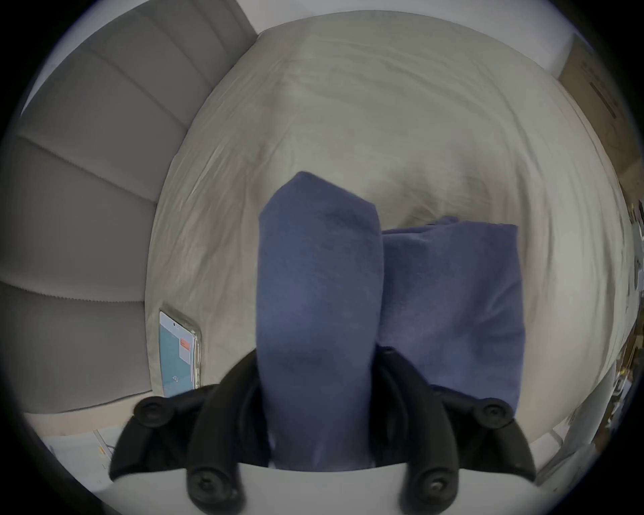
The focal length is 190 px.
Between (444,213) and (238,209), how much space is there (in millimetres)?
204

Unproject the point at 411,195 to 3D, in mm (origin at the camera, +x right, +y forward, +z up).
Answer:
(79, 151, 56)

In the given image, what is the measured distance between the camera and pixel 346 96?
0.187 metres

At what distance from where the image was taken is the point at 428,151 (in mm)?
153

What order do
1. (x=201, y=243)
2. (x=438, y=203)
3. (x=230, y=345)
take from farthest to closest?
(x=201, y=243), (x=230, y=345), (x=438, y=203)

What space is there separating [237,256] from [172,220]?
15.2 centimetres

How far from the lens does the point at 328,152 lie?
17.7 centimetres

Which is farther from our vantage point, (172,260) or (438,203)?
(172,260)

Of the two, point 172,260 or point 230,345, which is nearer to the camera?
point 230,345

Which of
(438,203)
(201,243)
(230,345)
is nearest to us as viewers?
(438,203)

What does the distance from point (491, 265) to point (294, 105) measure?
29.5 centimetres

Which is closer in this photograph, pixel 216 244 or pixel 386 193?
pixel 386 193

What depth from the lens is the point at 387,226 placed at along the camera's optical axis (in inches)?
6.01

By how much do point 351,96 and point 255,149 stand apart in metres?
0.142

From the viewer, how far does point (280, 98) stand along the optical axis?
214mm

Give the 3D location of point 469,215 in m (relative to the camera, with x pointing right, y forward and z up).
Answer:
(0.133, 0.136, 0.039)

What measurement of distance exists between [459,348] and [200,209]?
32.6 centimetres

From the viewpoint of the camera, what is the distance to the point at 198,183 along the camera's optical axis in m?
0.219

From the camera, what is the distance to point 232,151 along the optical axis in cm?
21.3

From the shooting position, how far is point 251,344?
16.3cm

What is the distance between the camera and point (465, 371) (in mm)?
123

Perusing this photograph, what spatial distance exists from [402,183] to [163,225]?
1.079ft

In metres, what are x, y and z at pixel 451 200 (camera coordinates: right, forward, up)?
(0.117, 0.142, 0.052)
